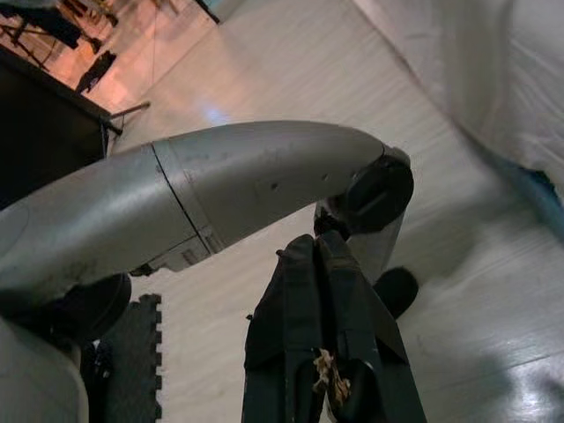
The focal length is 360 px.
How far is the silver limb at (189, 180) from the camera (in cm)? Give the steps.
Real size ≈ 8.0 cm
Endpoints: (178, 135), (209, 255)
Size in the image = sqrt((209 - 178)^2 + (255 - 135)^2) = 124 px
Depth = focal length * real size / size in the image = 360 * 8.0 / 124 = 23.2 cm
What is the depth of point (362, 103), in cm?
83.4
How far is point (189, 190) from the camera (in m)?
0.21
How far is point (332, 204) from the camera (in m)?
0.31
